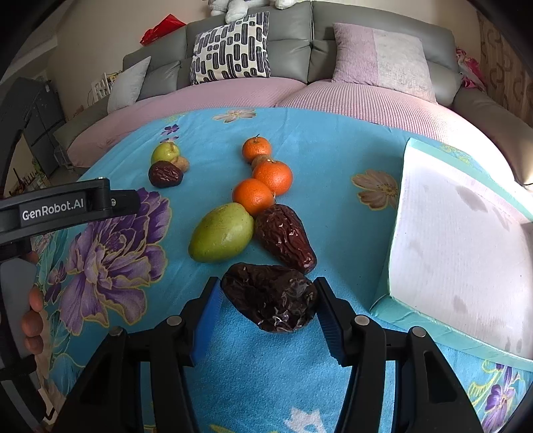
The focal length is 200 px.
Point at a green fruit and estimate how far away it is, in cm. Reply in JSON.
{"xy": [225, 232], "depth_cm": 13.6}
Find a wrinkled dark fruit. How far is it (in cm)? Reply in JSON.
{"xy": [276, 298], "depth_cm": 9.5}
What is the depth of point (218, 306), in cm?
10.6
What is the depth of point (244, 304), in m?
0.11
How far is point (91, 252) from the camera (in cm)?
16.6
